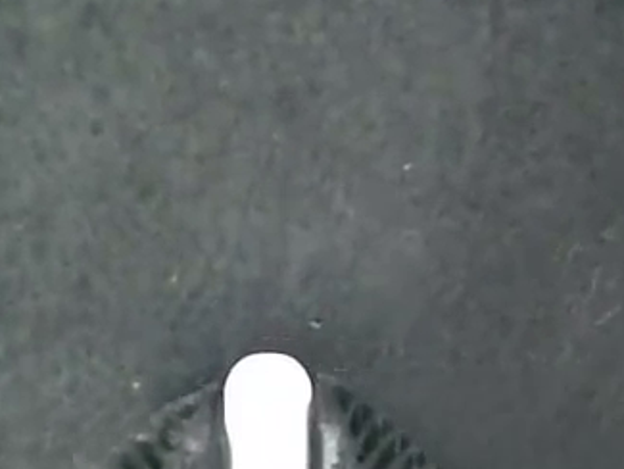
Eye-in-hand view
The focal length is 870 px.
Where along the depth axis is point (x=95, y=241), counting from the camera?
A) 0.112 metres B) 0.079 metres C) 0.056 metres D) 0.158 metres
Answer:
A
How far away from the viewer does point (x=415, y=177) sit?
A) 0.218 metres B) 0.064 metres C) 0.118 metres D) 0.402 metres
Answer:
C
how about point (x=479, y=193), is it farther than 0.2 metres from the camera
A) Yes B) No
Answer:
B
